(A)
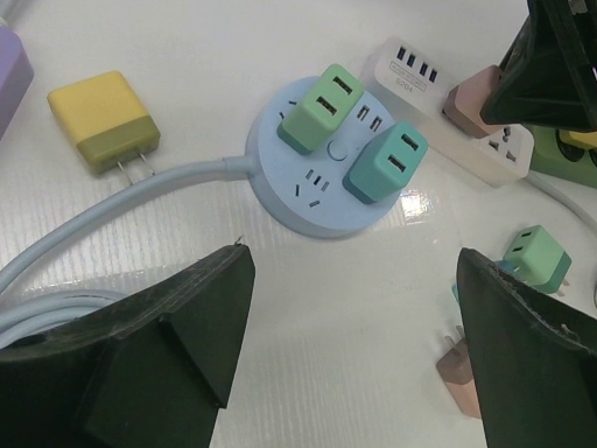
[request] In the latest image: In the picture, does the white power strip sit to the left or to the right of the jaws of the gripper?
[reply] Right.
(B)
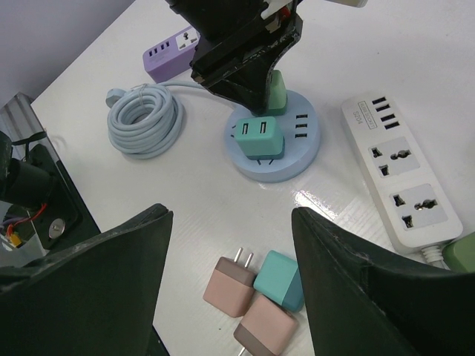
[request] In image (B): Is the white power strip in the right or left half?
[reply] Right.
